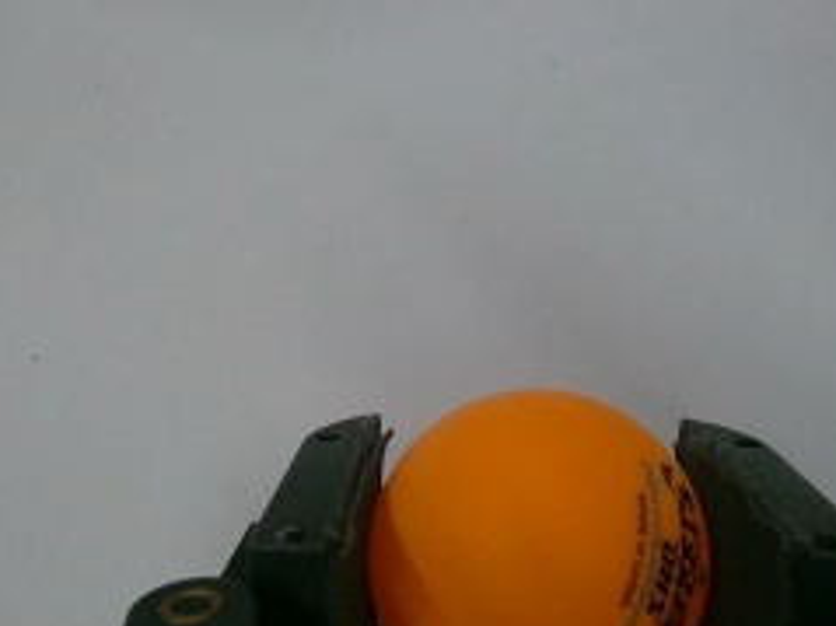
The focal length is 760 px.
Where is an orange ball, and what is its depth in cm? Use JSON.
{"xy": [540, 557], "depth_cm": 6.2}
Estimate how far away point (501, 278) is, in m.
0.144
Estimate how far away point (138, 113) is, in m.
0.171
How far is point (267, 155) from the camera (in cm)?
16.3
